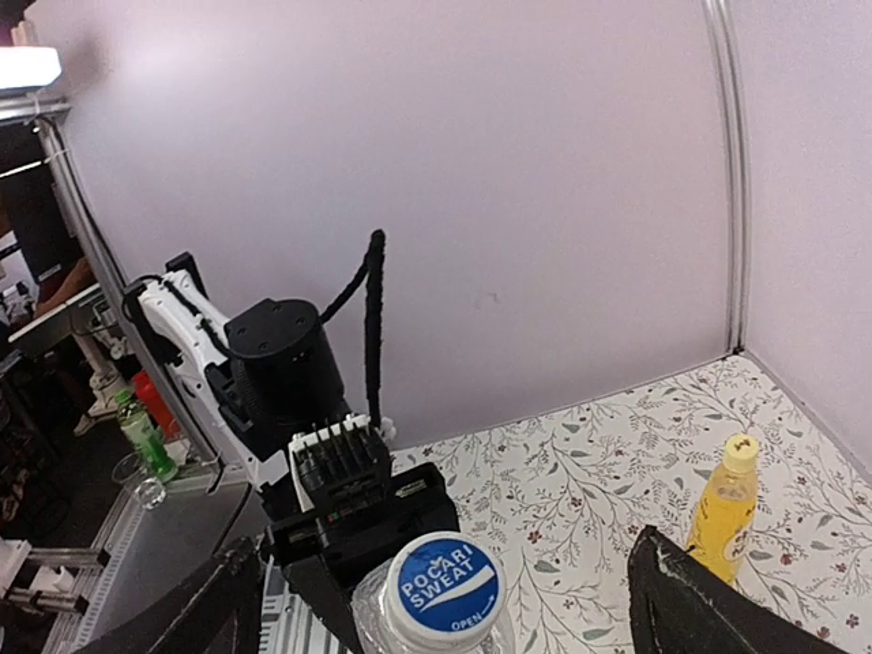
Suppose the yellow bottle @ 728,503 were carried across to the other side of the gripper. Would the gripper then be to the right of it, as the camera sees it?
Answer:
yes
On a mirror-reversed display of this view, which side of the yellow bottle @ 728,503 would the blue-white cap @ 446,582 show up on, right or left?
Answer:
right
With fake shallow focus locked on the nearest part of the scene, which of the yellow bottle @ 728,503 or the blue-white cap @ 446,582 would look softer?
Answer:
the yellow bottle
